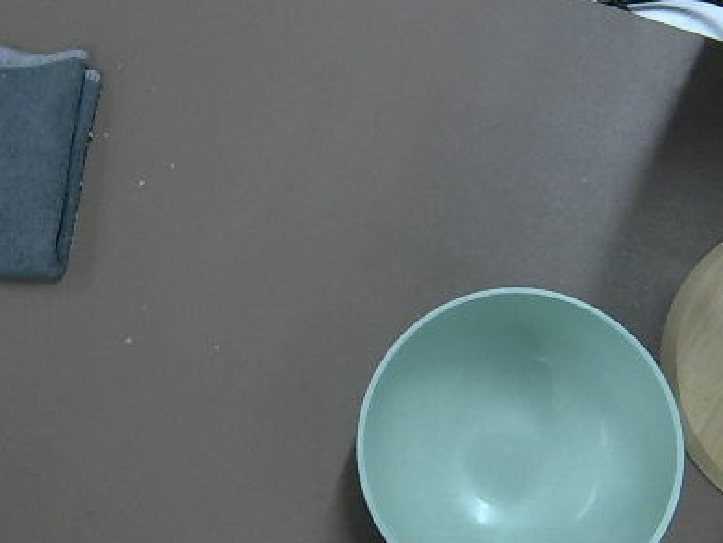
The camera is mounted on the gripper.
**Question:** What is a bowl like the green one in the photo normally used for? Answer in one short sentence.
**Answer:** It is normally used for holding, mixing or serving food.

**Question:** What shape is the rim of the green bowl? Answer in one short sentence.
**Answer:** The rim of the bowl is circular.

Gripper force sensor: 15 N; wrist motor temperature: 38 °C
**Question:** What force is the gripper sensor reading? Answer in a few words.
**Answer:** 15 N

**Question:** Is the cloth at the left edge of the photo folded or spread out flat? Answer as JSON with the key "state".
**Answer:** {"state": "folded"}

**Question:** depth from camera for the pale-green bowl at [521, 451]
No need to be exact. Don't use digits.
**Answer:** forty centimetres

